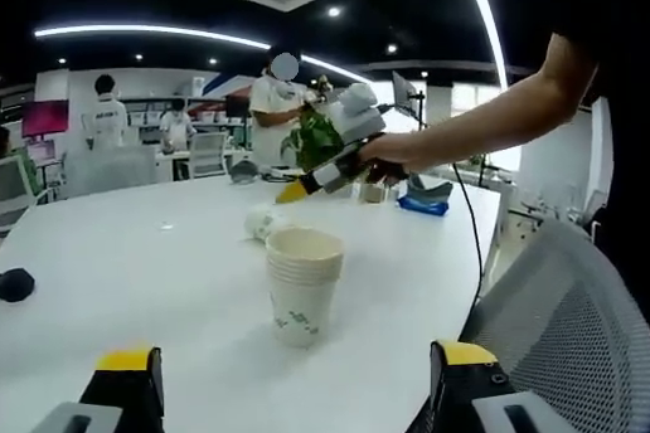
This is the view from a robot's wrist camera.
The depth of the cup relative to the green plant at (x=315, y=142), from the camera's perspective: closer.
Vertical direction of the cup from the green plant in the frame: down
